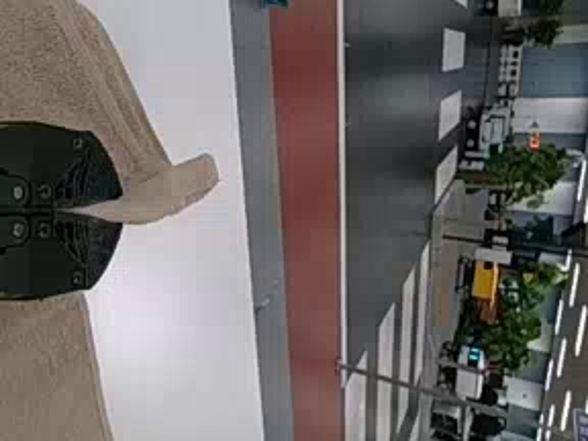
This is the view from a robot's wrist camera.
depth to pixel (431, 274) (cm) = 657
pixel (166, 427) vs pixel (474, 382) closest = pixel (166, 427)
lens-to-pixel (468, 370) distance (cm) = 712
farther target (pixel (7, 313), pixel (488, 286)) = pixel (488, 286)
